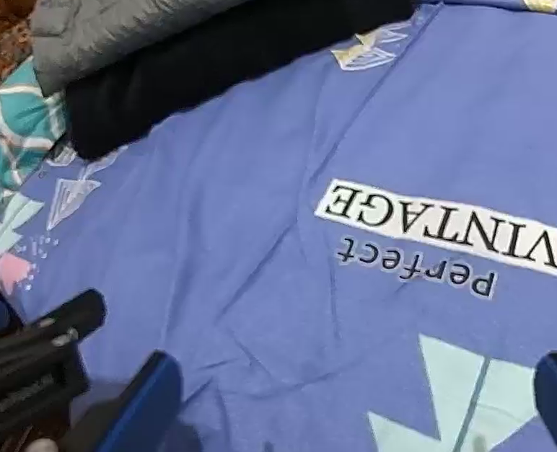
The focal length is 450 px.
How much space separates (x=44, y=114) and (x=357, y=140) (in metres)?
0.470

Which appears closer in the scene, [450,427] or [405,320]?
[450,427]

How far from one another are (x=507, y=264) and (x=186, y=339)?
203 millimetres

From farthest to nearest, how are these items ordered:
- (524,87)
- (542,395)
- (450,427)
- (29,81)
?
(29,81) → (524,87) → (450,427) → (542,395)

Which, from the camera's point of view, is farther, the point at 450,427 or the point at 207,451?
the point at 207,451

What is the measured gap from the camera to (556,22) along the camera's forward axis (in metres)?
0.368

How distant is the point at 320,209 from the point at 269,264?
2.08 inches

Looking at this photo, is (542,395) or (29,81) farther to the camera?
(29,81)

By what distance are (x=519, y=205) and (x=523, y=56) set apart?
7.48 inches

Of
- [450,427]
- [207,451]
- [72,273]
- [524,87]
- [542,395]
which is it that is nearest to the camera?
[542,395]

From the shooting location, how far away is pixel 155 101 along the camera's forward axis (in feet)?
1.634

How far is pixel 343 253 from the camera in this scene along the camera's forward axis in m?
0.281

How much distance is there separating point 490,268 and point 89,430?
22.6 cm

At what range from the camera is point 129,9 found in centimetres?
44.0

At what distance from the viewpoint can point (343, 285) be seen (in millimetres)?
267

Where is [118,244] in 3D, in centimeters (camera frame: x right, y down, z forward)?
(-14.4, 1.5, 38.1)

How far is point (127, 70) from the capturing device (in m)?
0.485

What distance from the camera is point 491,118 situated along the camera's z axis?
312mm

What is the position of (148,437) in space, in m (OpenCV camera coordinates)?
(-0.032, 0.048, 0.093)

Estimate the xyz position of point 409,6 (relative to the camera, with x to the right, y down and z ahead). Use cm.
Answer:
(14.3, -25.9, 45.8)

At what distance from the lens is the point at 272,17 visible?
1.521 ft

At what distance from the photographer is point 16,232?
49.9cm

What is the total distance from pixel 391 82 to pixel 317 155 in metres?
0.110
